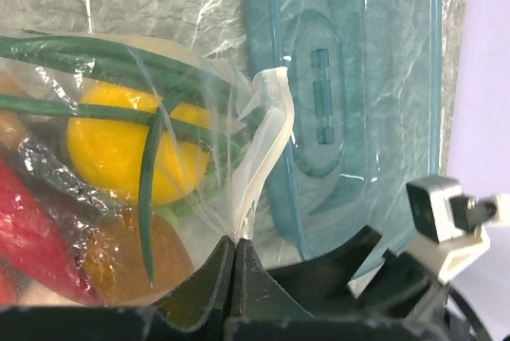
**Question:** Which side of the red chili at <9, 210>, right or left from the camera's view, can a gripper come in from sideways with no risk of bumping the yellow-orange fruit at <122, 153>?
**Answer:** left

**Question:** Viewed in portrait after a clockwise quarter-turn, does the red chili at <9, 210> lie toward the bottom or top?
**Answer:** top

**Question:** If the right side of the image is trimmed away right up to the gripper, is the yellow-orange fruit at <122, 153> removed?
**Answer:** no

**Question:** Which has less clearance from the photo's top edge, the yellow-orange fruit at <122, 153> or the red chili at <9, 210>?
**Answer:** the yellow-orange fruit

